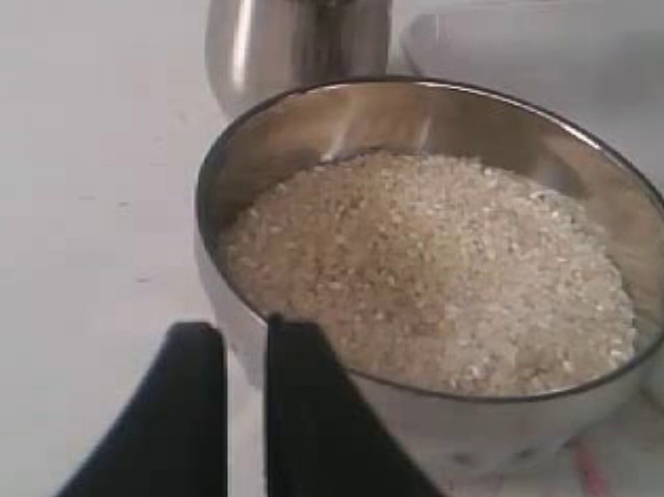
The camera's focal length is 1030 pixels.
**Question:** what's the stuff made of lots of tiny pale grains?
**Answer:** looks like uncooked rice

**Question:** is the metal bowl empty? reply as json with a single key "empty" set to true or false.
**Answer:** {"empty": false}

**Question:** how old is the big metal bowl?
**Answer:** i can't tell its age from a photo.

**Question:** I'd like the distance from the camera to the steel cup at pixel (x=304, y=20). I need it in millimeters. Leave out the unit.
**Answer:** 427

**Question:** The point at (x=194, y=127) is less than 800 mm from camera, true? Write 1 for yes and 0 for no.
**Answer:** 1

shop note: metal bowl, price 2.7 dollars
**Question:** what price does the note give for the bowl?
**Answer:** 2.7 dollars

